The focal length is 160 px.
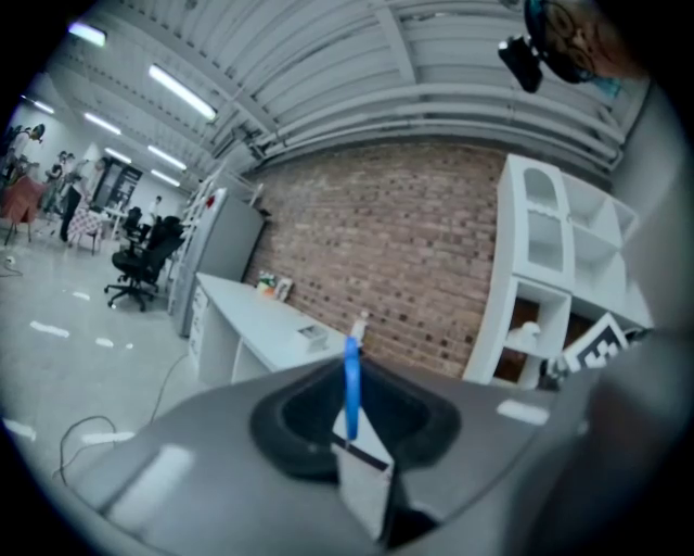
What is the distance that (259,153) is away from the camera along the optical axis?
1951 millimetres

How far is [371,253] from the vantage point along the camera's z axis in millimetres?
1071

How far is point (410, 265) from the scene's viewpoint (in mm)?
940

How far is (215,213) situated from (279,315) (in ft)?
3.92

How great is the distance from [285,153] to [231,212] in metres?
1.52

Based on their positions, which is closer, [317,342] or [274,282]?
[317,342]

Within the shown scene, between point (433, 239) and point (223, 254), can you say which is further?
point (223, 254)

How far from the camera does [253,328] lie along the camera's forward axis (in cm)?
58.6

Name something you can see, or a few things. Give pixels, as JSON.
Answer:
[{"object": "blue handle", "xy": [350, 382]}]

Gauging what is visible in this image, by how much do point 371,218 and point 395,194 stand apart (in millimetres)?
253

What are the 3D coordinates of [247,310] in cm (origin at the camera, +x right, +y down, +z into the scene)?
(-52.5, 16.4, 76.7)

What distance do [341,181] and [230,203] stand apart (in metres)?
1.07

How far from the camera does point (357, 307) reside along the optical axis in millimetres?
1029

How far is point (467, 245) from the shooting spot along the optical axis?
0.81 m

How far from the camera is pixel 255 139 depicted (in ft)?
5.88

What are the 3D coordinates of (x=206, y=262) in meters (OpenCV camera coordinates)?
(-1.326, -0.153, 1.243)

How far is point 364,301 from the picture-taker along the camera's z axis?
1.02 meters

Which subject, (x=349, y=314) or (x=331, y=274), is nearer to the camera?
(x=349, y=314)
